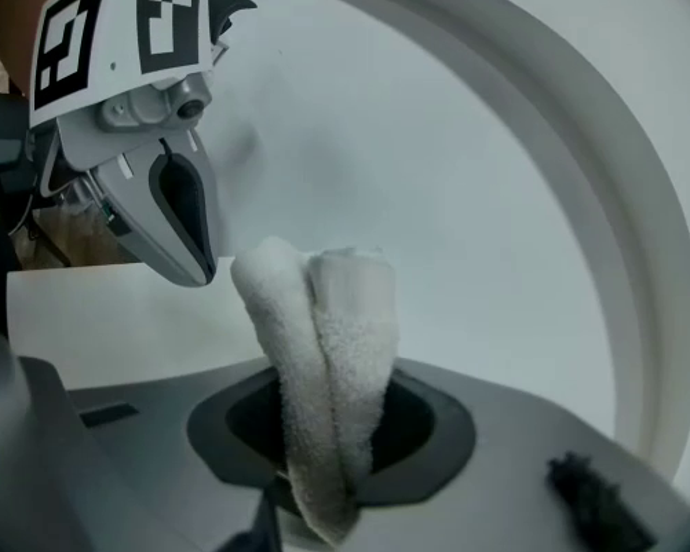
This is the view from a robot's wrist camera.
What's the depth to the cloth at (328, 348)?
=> 0.073 m.
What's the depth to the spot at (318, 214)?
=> 0.573 m.
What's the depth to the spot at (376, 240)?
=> 0.496 m.
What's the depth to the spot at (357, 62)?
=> 0.429 m.
